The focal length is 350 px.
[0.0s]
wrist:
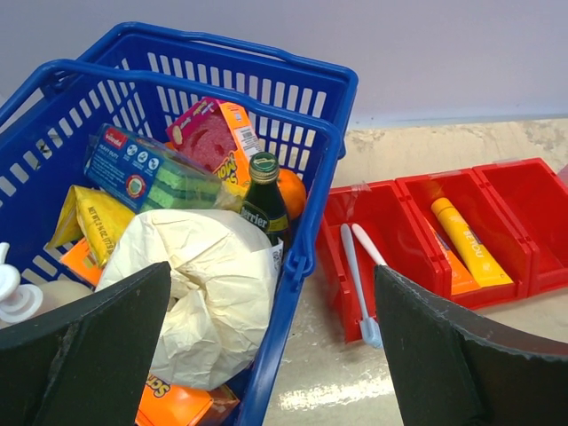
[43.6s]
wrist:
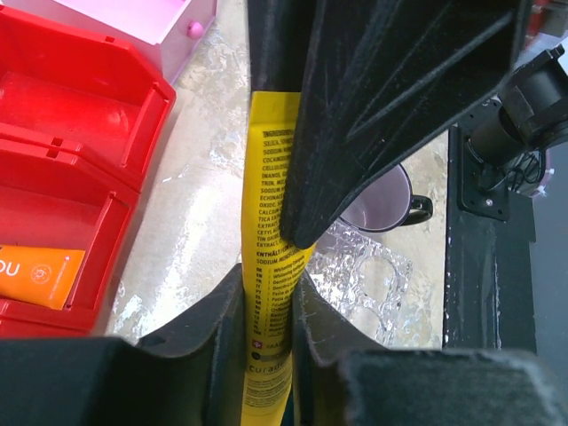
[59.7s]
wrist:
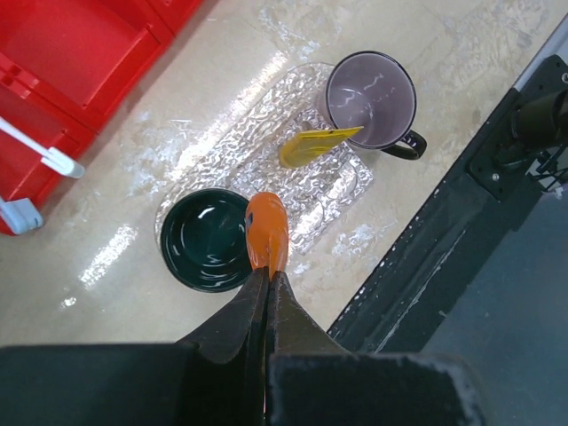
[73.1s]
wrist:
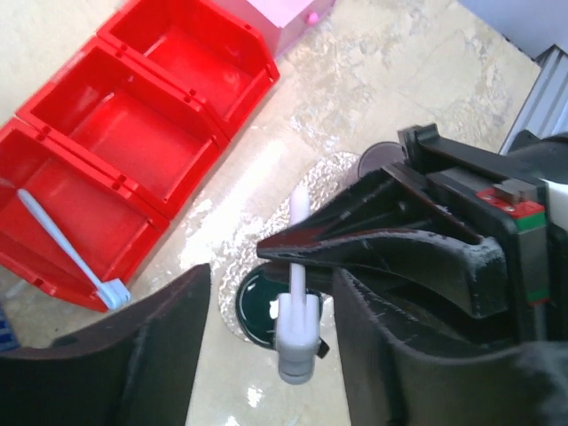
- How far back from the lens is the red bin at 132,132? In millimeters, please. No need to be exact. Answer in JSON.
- {"result_mm": 435}
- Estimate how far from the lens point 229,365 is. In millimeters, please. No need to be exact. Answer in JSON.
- {"result_mm": 407}
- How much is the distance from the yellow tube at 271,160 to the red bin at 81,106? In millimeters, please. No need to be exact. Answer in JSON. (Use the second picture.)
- {"result_mm": 353}
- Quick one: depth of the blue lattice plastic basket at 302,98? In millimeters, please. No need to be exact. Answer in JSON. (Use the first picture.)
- {"result_mm": 407}
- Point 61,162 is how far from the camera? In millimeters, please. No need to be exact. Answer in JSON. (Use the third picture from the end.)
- {"result_mm": 255}
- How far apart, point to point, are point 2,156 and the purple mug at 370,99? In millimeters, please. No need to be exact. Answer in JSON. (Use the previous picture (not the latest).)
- {"result_mm": 376}
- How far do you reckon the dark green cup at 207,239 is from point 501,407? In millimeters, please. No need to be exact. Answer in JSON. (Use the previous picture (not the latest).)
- {"result_mm": 443}
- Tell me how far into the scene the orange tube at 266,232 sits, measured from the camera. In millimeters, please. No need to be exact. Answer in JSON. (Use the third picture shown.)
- {"result_mm": 165}
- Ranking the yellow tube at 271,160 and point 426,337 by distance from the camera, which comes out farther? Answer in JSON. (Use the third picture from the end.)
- {"result": "point 426,337"}
